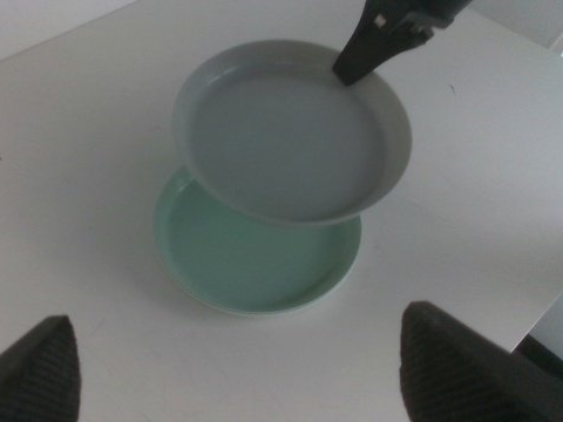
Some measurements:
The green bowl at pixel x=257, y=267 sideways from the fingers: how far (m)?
Looks like 0.023 m right.
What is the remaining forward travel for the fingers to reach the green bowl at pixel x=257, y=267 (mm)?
That'd be 313 mm.
